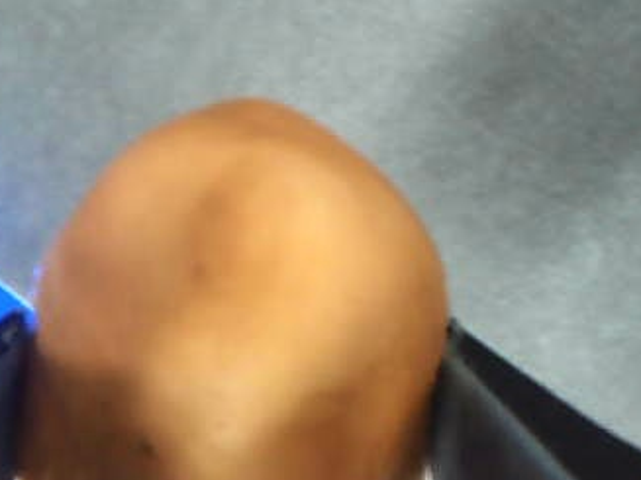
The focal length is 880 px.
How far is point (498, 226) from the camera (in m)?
0.280
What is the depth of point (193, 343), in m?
0.097
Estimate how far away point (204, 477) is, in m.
0.094
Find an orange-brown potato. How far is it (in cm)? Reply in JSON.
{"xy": [236, 353], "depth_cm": 9.7}
